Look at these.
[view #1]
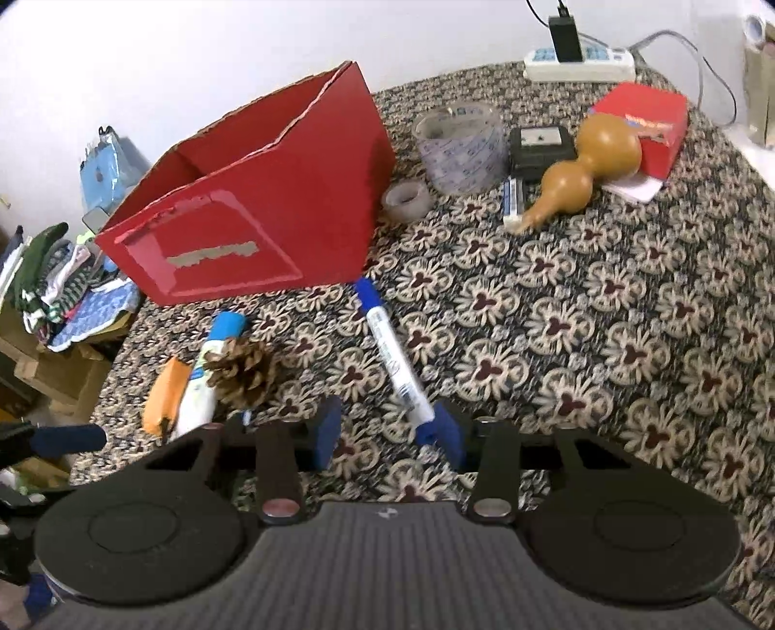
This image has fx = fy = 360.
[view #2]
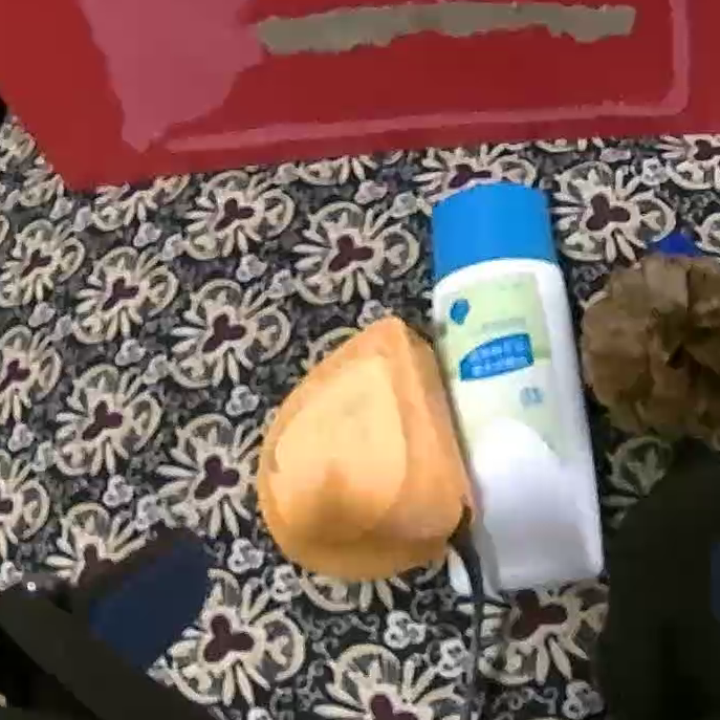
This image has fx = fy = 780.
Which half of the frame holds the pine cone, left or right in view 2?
right
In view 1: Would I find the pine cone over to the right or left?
left
